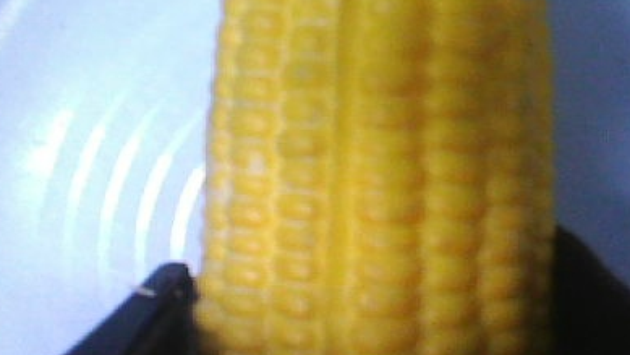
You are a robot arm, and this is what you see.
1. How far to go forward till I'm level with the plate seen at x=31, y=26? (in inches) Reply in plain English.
Along the gripper's pointing direction, the plate seen at x=31, y=26 lies ahead of the fingertips by 2 in.
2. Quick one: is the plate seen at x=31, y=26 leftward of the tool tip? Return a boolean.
True
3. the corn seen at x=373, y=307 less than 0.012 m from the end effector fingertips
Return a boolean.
False
